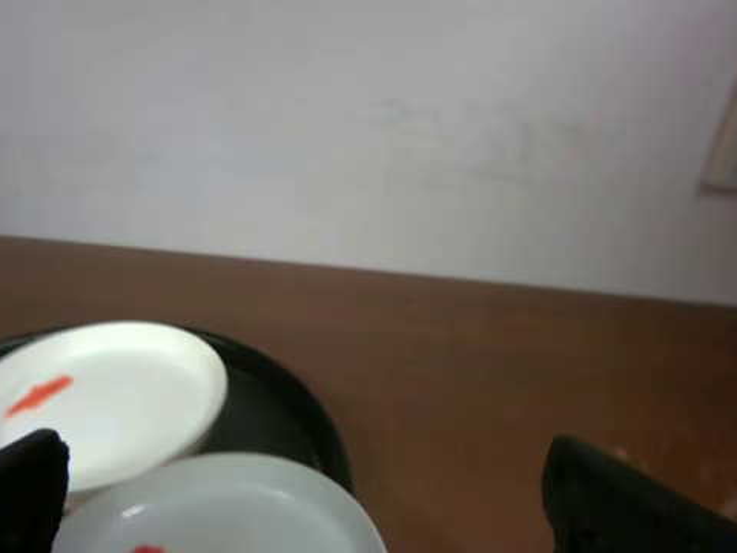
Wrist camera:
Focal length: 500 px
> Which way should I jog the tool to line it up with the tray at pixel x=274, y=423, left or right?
left
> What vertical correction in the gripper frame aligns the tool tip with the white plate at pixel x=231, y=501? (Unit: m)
0.171 m down
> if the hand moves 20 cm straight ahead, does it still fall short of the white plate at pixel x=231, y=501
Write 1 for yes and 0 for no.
0
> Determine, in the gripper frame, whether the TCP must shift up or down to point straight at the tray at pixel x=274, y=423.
down
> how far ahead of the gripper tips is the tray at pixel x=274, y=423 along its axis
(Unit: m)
0.221 m
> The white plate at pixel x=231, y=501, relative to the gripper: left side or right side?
left
